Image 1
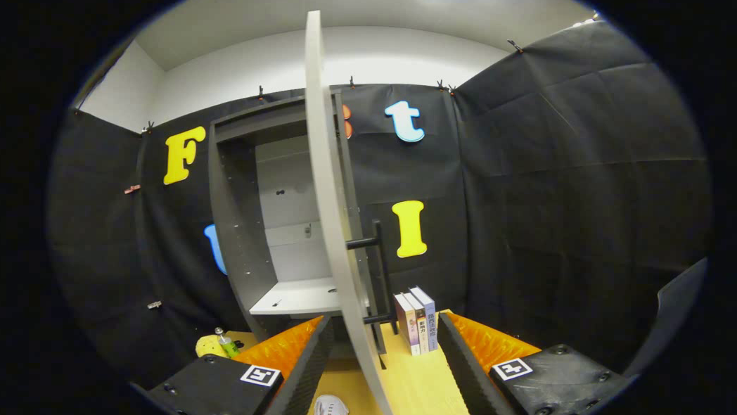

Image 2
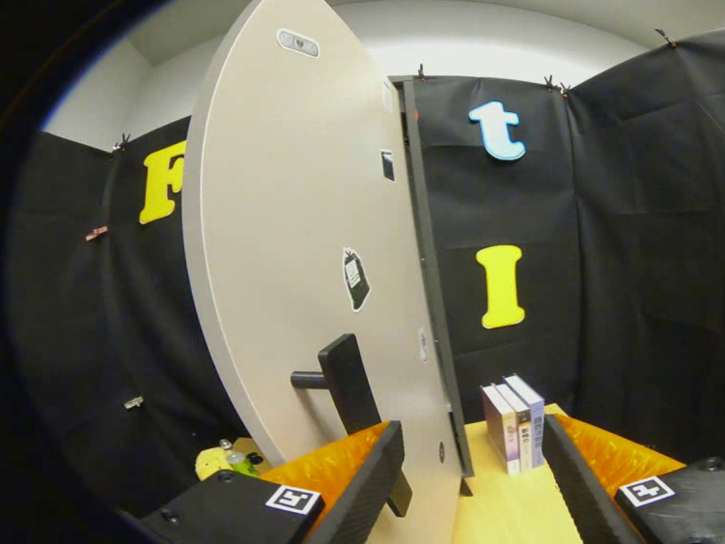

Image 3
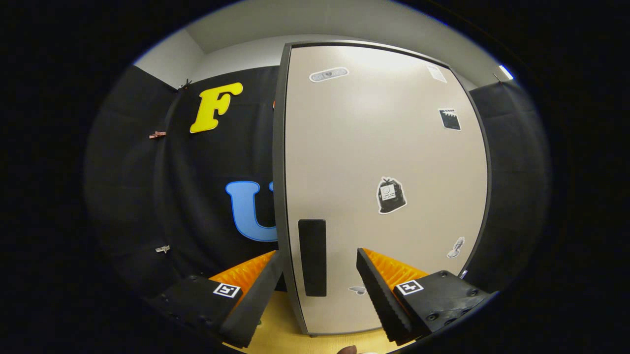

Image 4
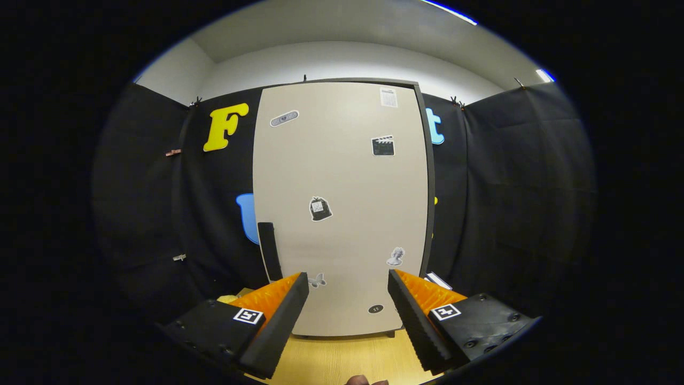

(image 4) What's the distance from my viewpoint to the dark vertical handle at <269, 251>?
Around 297mm.
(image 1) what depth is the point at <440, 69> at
It's roughly 1092mm from the lens.
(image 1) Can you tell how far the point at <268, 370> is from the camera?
Around 67mm.
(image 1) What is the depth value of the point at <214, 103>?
885mm from the camera.
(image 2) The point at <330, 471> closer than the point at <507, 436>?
yes
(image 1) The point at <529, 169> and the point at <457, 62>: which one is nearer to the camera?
Pretty sure it's the point at <529, 169>.
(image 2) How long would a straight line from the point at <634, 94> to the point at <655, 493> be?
They're about 993mm apart.
